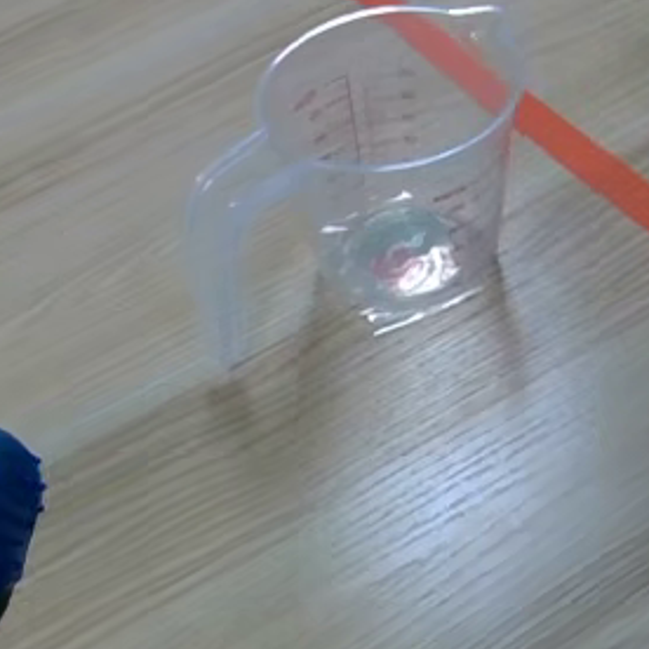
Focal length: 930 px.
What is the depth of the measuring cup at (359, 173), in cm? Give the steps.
Physical size ≈ 11.0 cm
Opposite edges: (188, 215), (508, 137)
Size in pixels = √((508 - 188)² + (215 - 137)²) = 329 px
Depth = focal length · physical size / size in pixels = 930 · 11.0 / 329 = 31.1 cm
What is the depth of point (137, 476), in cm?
34.9
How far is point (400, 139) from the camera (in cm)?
37.8
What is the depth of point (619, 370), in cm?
33.9
